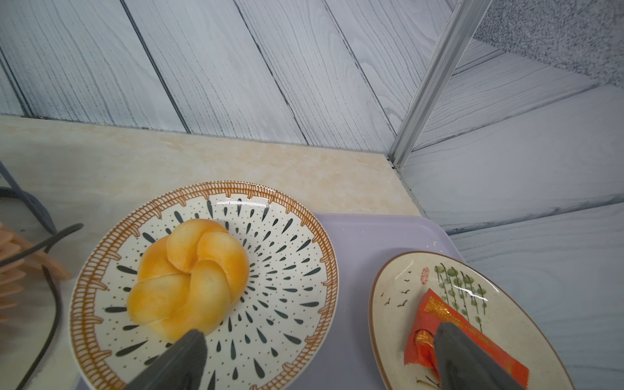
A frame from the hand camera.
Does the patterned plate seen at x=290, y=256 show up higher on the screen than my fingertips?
yes
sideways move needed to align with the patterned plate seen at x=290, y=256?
21 millimeters left
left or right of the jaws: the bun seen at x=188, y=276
left
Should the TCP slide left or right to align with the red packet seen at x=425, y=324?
right
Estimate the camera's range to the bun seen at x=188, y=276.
~172 millimeters
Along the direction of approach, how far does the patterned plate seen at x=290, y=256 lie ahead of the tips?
~122 millimeters
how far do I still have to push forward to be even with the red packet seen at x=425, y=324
~70 millimeters
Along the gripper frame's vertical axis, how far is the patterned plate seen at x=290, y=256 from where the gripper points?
56 millimeters down
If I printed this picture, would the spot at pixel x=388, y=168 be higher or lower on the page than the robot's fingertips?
higher
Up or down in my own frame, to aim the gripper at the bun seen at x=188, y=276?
down
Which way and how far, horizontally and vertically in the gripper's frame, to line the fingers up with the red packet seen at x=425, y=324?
103 millimeters right and 86 millimeters down
